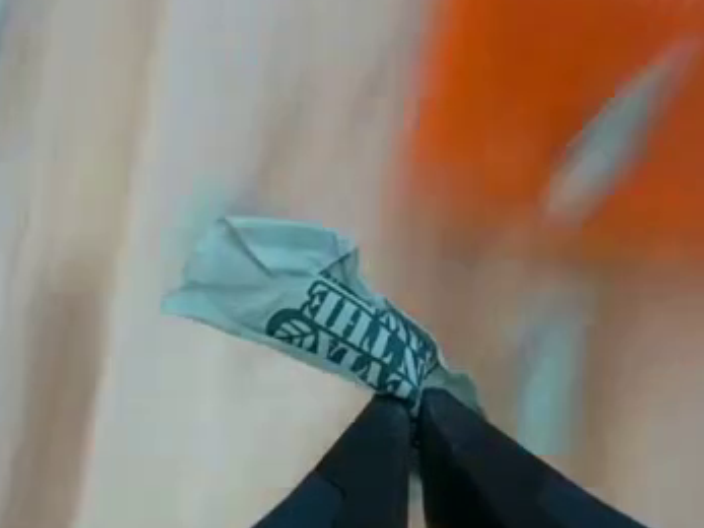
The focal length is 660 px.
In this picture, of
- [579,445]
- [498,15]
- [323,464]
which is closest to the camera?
[323,464]

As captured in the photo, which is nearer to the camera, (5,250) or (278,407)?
(278,407)

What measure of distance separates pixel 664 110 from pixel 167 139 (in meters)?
0.174

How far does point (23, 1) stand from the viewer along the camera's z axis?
262 mm

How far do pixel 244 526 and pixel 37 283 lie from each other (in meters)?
0.114

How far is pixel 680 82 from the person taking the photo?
0.736ft

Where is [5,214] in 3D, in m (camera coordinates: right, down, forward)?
(-0.128, -0.018, 0.244)

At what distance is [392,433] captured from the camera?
0.281 feet

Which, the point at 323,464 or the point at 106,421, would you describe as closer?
the point at 323,464

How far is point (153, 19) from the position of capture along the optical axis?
10.01 inches

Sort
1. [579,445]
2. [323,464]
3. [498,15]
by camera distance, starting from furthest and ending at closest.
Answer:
[498,15] > [579,445] > [323,464]

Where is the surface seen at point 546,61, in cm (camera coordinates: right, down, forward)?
(6.8, -7.0, 23.1)

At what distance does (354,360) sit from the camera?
105 millimetres

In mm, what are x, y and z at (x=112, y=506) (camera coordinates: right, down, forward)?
(-81, 82, 217)

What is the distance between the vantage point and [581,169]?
8.74 inches

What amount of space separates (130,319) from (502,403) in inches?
5.13

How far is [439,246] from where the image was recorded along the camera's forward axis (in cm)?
22.4

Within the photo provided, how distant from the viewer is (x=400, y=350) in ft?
0.351

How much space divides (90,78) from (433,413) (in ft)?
0.700

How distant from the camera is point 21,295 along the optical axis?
0.777 ft

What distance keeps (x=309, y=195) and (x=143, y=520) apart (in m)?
0.124

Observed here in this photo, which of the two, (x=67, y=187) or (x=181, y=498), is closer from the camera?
(x=181, y=498)

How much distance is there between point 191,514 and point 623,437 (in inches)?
5.64
